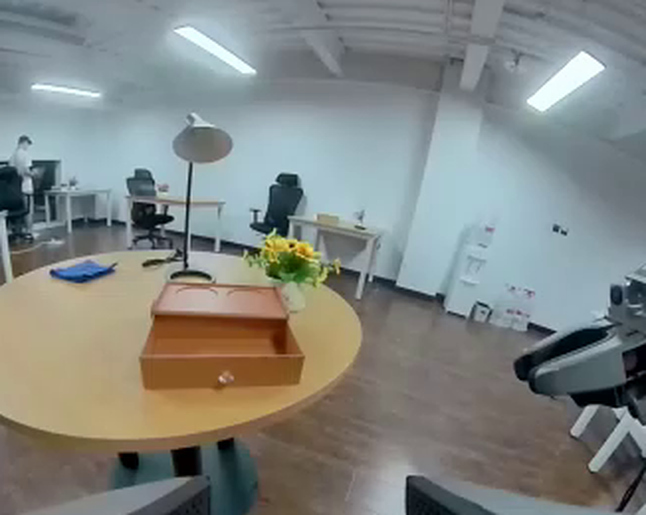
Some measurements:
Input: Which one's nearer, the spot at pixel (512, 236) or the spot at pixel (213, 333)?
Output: The spot at pixel (213, 333)
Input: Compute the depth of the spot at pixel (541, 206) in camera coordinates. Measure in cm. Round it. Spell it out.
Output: Three hundred twenty-three centimetres
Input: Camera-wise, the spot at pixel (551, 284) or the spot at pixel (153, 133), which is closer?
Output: The spot at pixel (551, 284)
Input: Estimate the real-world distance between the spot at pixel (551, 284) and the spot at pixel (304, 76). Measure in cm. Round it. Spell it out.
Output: Four hundred nine centimetres
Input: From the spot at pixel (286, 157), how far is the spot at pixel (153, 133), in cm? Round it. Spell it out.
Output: Two hundred thirty-five centimetres
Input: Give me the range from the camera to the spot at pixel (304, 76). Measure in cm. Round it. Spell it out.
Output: Three hundred seventy-nine centimetres
